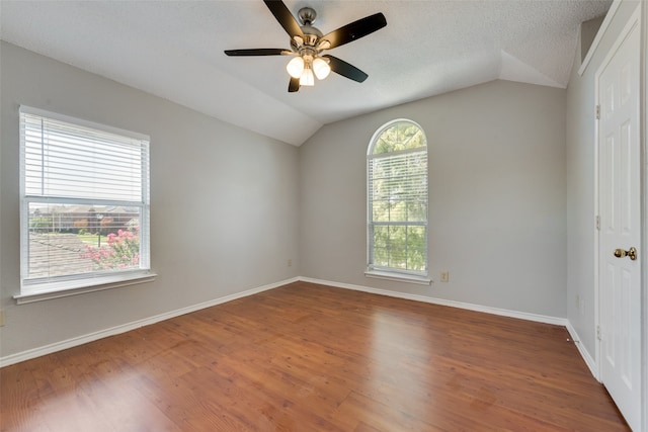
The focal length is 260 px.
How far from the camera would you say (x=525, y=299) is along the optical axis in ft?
9.53

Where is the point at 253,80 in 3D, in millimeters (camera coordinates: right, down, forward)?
(-826, -1592, 3061)

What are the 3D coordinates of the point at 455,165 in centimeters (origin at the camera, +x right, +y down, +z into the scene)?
(168, -65, 334)

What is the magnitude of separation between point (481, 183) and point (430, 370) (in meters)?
2.27

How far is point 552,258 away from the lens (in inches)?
109

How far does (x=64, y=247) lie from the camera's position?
94.0 inches

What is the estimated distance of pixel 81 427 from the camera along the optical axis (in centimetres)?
146

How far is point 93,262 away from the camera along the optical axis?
2582mm

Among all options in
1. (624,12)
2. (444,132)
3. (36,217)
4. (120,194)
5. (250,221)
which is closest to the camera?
(624,12)

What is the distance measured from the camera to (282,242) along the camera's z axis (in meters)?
4.62

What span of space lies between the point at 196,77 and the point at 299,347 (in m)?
3.00

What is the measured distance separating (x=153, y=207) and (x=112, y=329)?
1.29 metres

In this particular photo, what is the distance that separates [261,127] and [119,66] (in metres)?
1.84

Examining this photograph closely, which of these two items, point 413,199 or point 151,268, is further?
point 413,199

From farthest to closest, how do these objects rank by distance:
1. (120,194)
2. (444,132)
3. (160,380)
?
1. (444,132)
2. (120,194)
3. (160,380)

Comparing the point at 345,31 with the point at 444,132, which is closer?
the point at 345,31

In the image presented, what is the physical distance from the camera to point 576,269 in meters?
2.37

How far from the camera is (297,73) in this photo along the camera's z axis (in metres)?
2.01

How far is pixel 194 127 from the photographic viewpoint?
333 cm

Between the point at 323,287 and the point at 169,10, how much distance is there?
3.81 metres

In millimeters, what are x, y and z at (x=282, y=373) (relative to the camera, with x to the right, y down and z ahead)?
(-306, 1180, 1949)

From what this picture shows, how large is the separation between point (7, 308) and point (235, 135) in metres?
2.88

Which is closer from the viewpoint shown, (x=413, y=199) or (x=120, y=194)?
(x=120, y=194)
